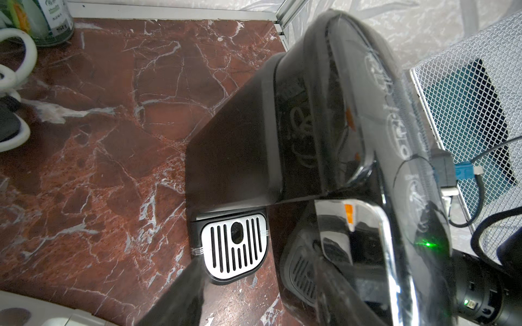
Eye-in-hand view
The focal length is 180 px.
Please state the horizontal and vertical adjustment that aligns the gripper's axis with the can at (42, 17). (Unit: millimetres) Left 212 mm, up 126 mm.
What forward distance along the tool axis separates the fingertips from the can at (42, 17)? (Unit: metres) Approx. 0.157 m.
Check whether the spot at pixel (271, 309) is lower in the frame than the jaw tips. Yes.
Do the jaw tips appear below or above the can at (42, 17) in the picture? Below.
